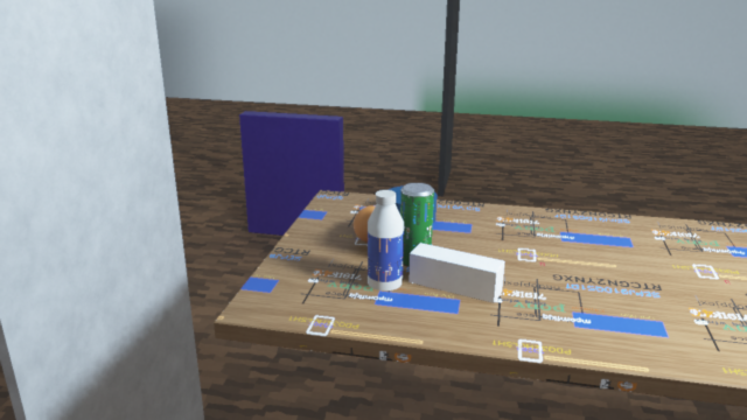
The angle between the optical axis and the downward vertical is 67 deg.
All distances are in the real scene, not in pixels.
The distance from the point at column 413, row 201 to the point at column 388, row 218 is 7.7 cm.
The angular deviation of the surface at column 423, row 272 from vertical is 0 deg.
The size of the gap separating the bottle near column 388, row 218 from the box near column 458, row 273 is 1.2 cm.
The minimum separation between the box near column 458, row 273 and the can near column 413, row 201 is 0.9 cm.
